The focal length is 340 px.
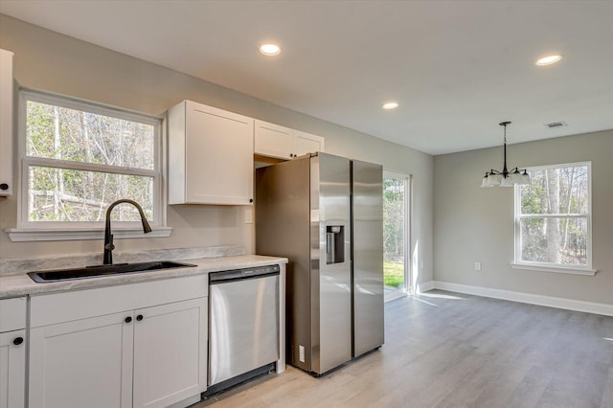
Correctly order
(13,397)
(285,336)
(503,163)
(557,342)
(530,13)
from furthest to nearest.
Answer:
(503,163) → (557,342) → (285,336) → (530,13) → (13,397)

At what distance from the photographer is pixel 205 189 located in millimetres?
2602

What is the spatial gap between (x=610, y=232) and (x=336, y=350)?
420cm

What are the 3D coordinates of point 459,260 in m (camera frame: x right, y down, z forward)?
(2.69, 0.99, 5.91)

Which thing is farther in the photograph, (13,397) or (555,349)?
(555,349)

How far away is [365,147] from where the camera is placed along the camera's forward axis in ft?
15.7

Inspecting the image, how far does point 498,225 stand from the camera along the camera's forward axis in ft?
17.9

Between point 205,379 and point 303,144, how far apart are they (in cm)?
223

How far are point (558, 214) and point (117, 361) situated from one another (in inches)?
225

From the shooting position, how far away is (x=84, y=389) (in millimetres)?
1777

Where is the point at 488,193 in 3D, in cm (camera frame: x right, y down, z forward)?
(303, -17, 560)

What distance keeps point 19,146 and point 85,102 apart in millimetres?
499

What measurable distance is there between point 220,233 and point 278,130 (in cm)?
109

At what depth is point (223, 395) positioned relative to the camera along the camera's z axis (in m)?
2.42

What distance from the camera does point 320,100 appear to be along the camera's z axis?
3.43 metres

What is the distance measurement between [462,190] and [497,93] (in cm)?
295

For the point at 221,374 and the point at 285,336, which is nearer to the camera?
the point at 221,374

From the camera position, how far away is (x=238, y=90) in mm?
3178

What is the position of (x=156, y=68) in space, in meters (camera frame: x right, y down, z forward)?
(-1.20, -1.08, 2.67)

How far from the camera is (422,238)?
5938 millimetres

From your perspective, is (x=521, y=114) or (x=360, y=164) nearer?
(x=360, y=164)

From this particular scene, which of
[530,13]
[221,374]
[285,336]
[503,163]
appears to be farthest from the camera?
[503,163]

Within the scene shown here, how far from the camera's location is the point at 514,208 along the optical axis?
17.4ft
